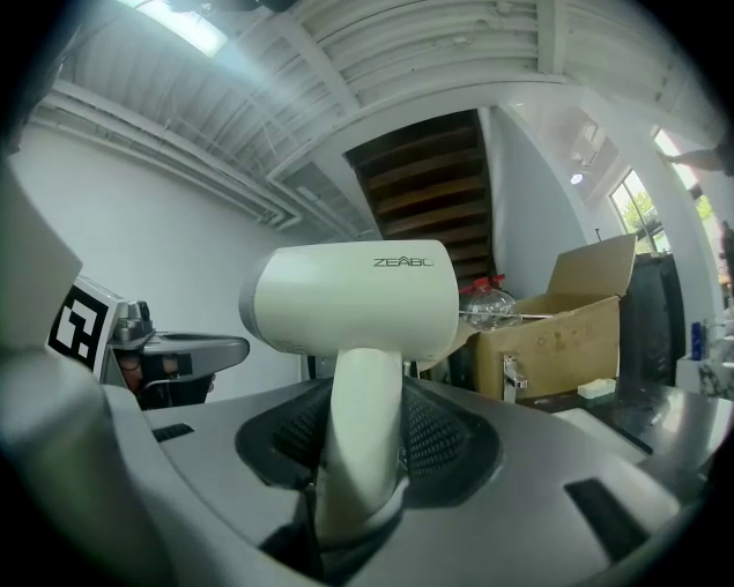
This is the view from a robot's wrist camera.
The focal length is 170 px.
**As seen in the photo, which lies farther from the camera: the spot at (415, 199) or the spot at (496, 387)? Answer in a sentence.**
Of the spot at (415, 199) and the spot at (496, 387), the one with the larger depth is the spot at (415, 199).

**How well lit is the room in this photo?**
Brightly lit

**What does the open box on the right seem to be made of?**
It seems to be made of brown cardboard.

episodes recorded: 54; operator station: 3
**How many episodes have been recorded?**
54 episodes

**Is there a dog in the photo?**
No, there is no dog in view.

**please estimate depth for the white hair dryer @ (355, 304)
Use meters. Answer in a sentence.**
Looking through the camera, the white hair dryer @ (355, 304) is about 0.094 meters away.

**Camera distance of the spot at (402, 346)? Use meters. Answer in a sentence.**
The distance from the camera to the spot at (402, 346) is 0.096 meters.

